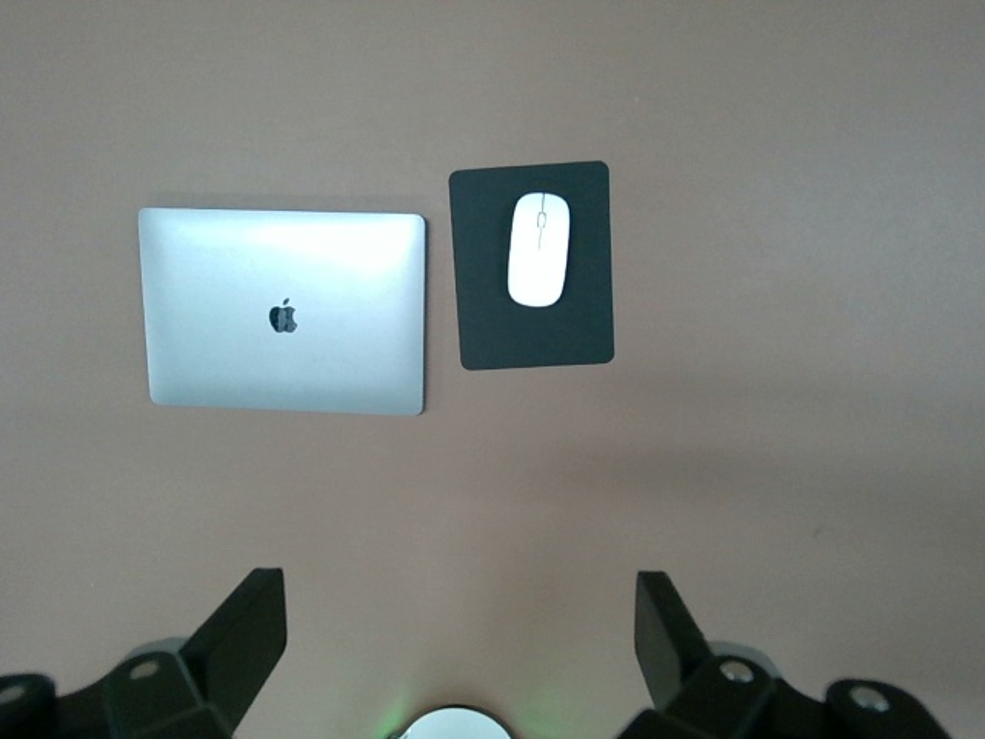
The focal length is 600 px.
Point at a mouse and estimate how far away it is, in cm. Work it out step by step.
Location: (542, 216)
Endpoints: (533, 307), (543, 193)
Apparent size = √((543 - 533)² + (307 - 193)²) = 114 px
True size ≈ 11.4 cm
Depth = focal length · true size / apparent size = 600 · 11.4 / 114 = 60.0 cm
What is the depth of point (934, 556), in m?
0.665
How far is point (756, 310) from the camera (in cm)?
62.7
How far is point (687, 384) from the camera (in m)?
0.642
